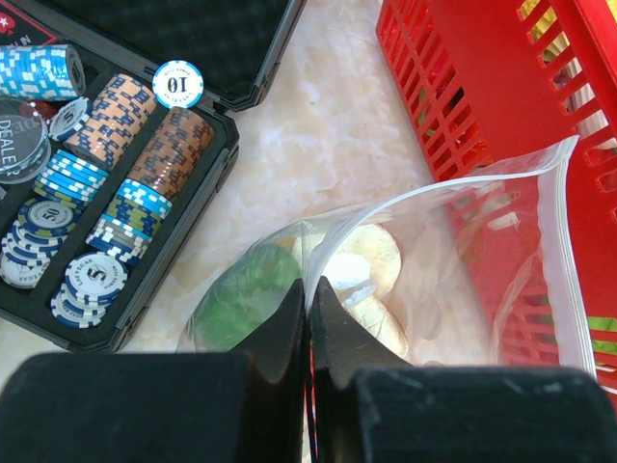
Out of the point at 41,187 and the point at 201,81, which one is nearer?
the point at 41,187

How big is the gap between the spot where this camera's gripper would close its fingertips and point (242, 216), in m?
0.238

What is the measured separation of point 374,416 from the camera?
3.2 cm

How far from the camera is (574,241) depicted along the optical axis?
0.242 metres

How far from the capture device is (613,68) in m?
0.184

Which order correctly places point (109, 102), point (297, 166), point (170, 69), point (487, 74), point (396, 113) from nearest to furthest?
point (487, 74) → point (109, 102) → point (170, 69) → point (297, 166) → point (396, 113)

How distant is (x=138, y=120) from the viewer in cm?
32.0

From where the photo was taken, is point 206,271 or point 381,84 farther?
point 381,84

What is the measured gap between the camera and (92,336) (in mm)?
287

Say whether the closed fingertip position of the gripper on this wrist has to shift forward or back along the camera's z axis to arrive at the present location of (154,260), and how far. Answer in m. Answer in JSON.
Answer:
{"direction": "forward", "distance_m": 0.155}

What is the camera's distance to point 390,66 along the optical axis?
425 mm

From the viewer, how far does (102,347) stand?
287 mm

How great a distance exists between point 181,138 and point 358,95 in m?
0.199

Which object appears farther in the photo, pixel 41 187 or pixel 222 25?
pixel 222 25

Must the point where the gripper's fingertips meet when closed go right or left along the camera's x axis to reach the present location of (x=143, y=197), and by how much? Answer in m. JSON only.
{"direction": "left", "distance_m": 0.119}

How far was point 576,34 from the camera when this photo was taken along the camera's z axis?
0.197 metres

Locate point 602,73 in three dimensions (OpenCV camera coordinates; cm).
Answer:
(13.7, -7.3, 19.1)

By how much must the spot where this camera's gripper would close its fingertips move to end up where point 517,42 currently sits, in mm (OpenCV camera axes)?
(123, -132, 96)

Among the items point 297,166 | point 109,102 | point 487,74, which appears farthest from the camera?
point 297,166

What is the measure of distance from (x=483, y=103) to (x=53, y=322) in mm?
335

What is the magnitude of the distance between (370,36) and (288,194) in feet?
0.671

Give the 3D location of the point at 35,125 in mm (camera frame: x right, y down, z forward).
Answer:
(-198, -77, 300)

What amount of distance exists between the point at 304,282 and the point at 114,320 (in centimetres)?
21.0

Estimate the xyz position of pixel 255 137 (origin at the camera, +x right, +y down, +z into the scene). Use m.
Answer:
(-0.050, -0.089, 0.397)

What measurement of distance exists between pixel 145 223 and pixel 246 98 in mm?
127

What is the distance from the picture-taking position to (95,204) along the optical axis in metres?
0.303

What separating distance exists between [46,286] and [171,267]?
0.093 meters
